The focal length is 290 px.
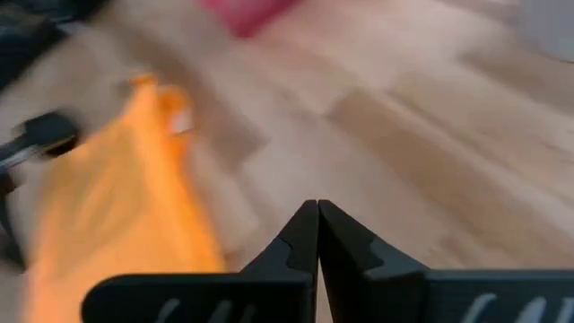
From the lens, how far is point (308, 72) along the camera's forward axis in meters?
0.25

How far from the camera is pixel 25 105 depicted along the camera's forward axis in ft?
1.40

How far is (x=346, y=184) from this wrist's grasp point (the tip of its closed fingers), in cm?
9.3

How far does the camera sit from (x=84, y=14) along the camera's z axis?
47.1 centimetres

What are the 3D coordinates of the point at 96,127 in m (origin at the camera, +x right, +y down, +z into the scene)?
(-0.229, -0.041, 0.335)

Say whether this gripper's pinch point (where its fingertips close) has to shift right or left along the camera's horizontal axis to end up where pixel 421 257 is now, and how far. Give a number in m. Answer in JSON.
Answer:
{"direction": "right", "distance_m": 0.062}

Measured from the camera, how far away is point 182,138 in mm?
276

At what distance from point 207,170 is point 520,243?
21.8 centimetres

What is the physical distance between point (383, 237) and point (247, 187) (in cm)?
10.6

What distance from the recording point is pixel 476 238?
0.16 m

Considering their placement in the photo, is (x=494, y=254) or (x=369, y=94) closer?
(x=494, y=254)

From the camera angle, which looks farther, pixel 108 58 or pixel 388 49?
pixel 108 58

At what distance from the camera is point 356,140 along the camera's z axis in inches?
8.26

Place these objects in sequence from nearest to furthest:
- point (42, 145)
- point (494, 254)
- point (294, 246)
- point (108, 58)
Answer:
1. point (294, 246)
2. point (494, 254)
3. point (42, 145)
4. point (108, 58)

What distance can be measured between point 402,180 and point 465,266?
5.8 cm

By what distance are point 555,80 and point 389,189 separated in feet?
0.40

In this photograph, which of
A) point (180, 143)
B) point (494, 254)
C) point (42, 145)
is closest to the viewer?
point (494, 254)

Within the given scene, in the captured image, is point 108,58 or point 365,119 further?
point 108,58

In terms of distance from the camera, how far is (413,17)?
23.9cm

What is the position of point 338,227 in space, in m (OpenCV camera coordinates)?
(0.013, 0.018, 0.081)

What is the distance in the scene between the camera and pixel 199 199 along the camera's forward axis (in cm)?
23.8

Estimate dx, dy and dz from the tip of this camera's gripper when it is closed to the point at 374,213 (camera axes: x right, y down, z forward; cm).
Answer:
(4.1, 1.3, 7.5)

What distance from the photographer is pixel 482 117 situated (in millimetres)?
185

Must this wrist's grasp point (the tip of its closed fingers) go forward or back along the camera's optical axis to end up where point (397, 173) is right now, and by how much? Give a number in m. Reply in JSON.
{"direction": "forward", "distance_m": 0.080}

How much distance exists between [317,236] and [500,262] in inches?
5.13

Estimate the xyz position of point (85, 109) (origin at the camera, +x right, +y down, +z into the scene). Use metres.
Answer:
(-0.261, -0.069, 0.363)

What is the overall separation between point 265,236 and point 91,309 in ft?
0.56
